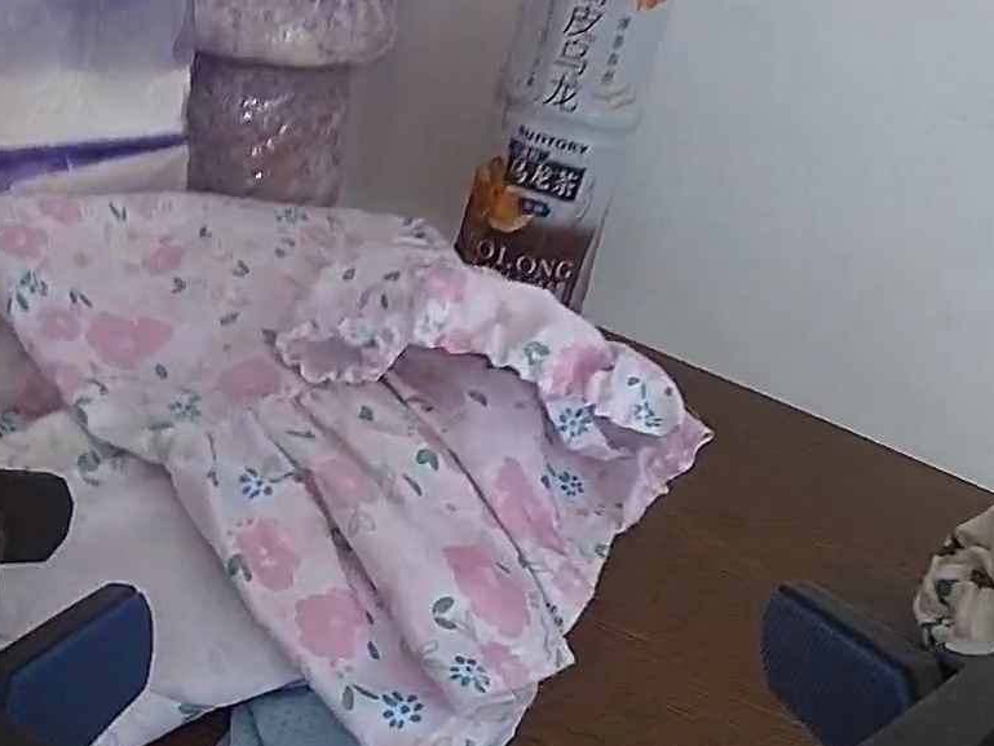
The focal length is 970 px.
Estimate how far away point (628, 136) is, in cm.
40.1
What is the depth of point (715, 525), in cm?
33.6
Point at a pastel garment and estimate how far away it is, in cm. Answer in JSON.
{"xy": [412, 460], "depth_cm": 25.4}
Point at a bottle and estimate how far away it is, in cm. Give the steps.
Location: (592, 22)
Endpoints: (509, 58), (642, 95)
Span in pixels = √((642 − 509)² + (95 − 58)²) = 138 px
Real span ≈ 5.7 cm
Distance from the camera = focal length × real span / span in pixels = 970 × 5.7 / 138 = 40.1 cm
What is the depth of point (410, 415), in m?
0.271
